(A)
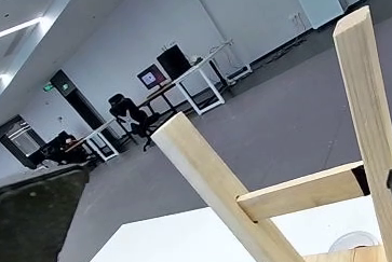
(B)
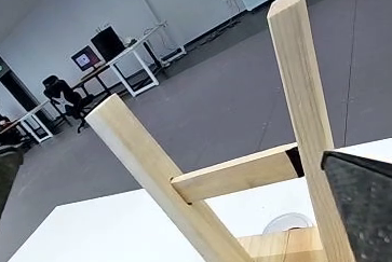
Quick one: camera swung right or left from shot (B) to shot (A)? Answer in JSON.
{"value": "left"}

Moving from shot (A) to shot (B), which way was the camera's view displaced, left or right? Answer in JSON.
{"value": "right"}

